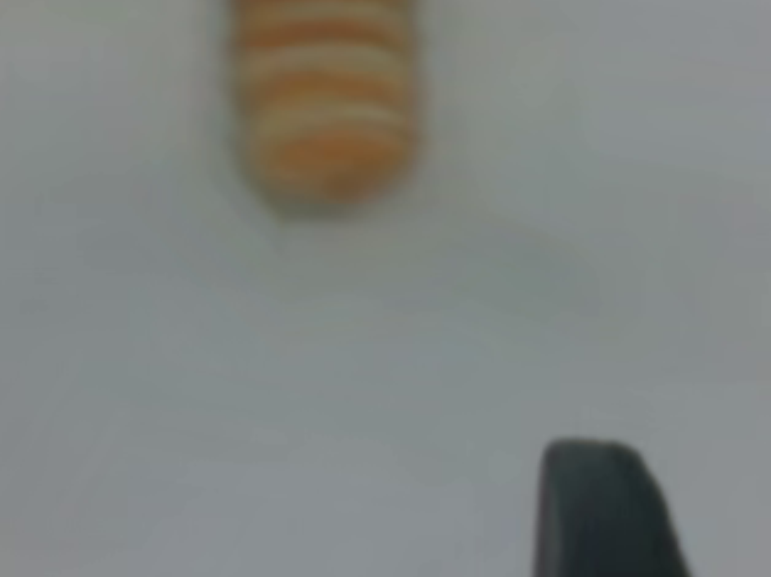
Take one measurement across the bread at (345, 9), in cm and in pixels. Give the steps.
True size ~ 6.2 cm
Edge pixels: (229, 9), (416, 9)
Apparent size = 416 - 229 = 187 px
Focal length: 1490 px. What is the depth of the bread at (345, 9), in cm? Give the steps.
Depth = focal length * true size / apparent size = 1490 * 6.2 / 187 = 49.4 cm
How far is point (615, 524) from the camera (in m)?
0.108
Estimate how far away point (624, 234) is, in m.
0.490
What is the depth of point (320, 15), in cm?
48.1
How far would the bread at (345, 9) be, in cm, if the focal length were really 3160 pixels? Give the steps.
Depth = focal length * true size / apparent size = 3160 * 6.2 / 187 = 104.8 cm
